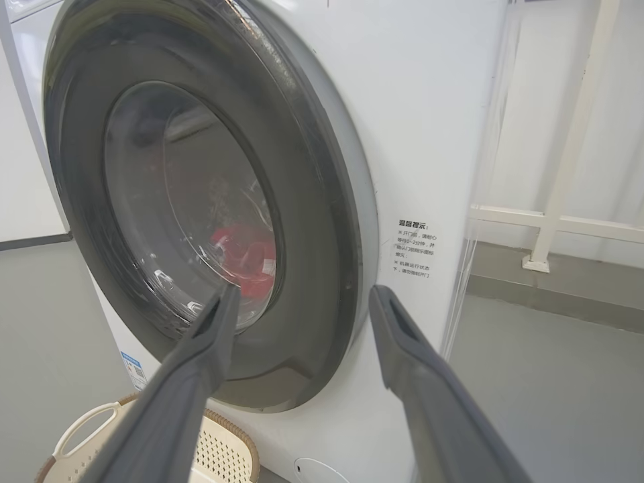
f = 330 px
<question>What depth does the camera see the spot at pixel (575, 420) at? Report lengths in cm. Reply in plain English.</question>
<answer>Measured from the camera, the spot at pixel (575, 420) is 63.0 cm away.</answer>
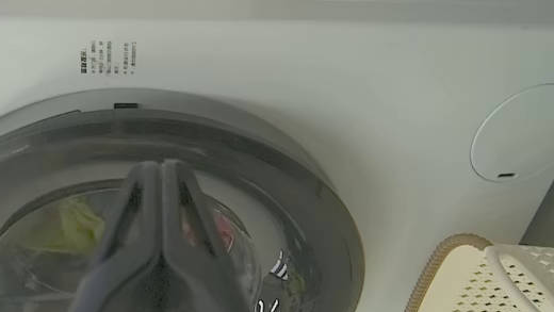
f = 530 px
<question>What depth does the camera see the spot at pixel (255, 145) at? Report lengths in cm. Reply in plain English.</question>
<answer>Measured from the camera, the spot at pixel (255, 145) is 40.7 cm away.</answer>
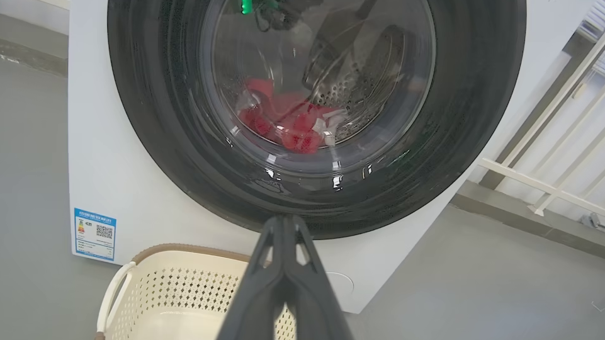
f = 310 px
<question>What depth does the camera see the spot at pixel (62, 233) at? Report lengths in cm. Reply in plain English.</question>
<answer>Measured from the camera, the spot at pixel (62, 233) is 54.4 cm away.</answer>
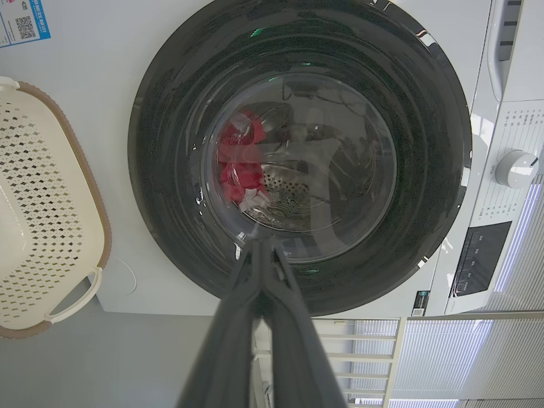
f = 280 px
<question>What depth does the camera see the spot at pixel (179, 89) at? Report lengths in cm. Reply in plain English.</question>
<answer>Measured from the camera, the spot at pixel (179, 89) is 33.2 cm away.</answer>
